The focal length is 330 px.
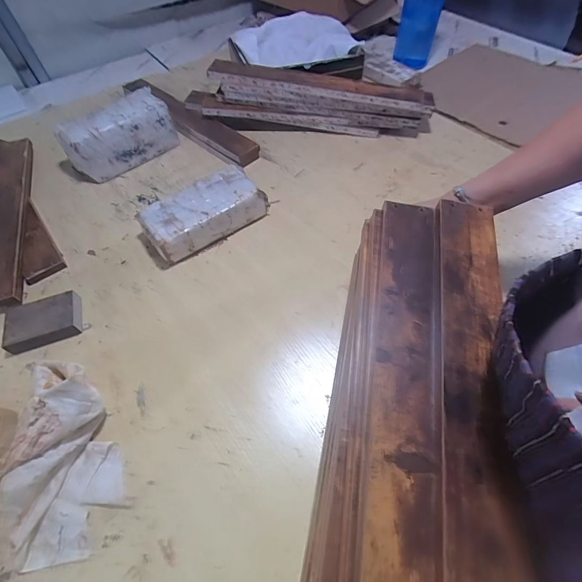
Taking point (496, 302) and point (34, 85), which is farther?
point (34, 85)

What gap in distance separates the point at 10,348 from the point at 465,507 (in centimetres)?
59.2

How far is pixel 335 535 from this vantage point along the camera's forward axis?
29.4 centimetres

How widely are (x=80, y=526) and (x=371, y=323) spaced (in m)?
0.388

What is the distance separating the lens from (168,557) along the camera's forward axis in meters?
0.354

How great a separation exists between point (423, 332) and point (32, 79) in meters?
1.334

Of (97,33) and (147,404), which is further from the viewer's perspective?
(97,33)

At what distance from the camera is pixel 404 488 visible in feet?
0.851

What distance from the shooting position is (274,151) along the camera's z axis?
30.43 inches

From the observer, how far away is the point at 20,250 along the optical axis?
57.9cm

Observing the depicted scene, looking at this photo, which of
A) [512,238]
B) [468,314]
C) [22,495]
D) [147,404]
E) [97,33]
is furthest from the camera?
[97,33]

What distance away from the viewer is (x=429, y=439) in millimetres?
276

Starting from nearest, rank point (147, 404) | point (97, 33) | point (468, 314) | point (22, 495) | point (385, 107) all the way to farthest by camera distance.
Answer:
point (468, 314) < point (22, 495) < point (147, 404) < point (385, 107) < point (97, 33)

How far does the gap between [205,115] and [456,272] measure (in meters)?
0.699

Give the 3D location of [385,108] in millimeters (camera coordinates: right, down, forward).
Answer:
(207, -402, 727)

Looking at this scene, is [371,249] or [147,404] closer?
[371,249]

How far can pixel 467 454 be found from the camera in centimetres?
25.4

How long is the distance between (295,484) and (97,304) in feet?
1.350

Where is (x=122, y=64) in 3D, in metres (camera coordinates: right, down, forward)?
(-0.559, -0.753, 1.101)

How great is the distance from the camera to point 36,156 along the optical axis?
2.520ft

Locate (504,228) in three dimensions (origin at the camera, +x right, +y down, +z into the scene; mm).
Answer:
(392, -115, 607)

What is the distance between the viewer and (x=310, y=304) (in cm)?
53.2

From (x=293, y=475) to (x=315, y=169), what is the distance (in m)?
0.602
